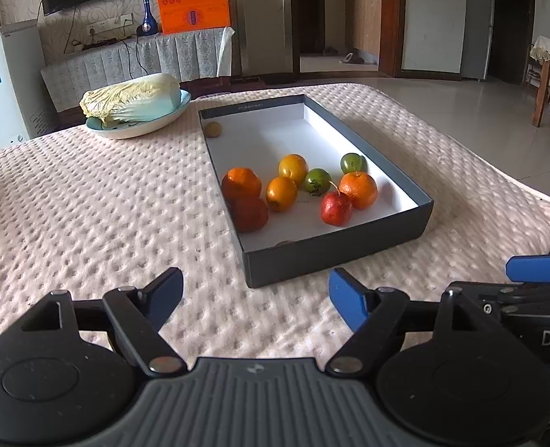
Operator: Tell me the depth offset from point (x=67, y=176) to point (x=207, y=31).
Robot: 106.4 centimeters
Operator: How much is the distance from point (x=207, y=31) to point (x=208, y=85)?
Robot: 34.1 centimeters
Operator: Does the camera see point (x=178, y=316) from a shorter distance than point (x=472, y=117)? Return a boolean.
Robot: True
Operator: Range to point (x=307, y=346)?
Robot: 19.6 centimeters
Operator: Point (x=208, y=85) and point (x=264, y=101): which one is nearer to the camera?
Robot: Point (x=264, y=101)
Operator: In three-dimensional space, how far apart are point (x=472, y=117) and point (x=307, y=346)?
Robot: 231.6 centimeters
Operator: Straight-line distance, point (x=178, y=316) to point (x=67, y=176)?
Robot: 31.9 centimeters
